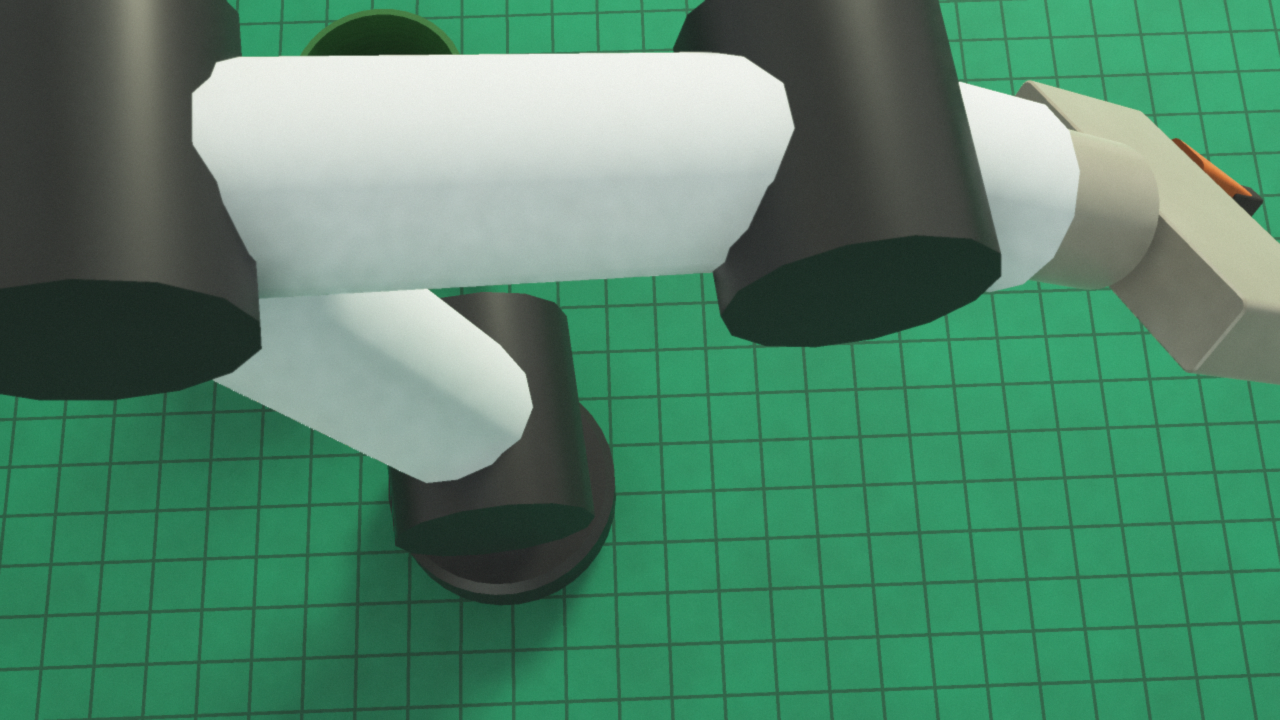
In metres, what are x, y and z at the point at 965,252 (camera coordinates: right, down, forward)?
(0.086, -0.028, 0.398)

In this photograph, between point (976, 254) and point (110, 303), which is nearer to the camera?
point (110, 303)

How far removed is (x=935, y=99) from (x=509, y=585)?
34.5 centimetres

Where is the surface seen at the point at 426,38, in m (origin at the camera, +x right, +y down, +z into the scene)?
(-0.098, -0.147, 0.687)

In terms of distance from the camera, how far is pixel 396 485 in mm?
579

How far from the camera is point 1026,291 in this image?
75.2cm

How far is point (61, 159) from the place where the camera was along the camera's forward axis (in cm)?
32.9

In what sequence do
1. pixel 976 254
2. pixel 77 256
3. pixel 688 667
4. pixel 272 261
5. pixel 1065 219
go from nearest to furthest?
pixel 77 256 → pixel 272 261 → pixel 976 254 → pixel 1065 219 → pixel 688 667

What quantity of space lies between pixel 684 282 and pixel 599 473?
0.121 metres

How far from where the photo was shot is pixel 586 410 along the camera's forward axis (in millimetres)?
699

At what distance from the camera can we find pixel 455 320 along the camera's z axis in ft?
1.699

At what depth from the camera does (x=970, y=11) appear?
805 mm

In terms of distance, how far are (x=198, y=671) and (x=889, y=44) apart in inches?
17.93

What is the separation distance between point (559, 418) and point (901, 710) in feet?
0.745

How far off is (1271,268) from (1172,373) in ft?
0.862

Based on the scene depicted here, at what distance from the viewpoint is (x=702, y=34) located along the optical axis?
1.383 feet

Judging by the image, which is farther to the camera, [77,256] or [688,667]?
[688,667]

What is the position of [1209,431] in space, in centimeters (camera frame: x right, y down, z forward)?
(27.6, 3.5, 72.8)

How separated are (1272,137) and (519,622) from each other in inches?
18.10

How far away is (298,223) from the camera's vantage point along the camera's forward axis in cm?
36.0

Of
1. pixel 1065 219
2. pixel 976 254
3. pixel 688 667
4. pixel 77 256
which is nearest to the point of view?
pixel 77 256

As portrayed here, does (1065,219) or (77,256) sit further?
(1065,219)

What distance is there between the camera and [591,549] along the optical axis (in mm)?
679
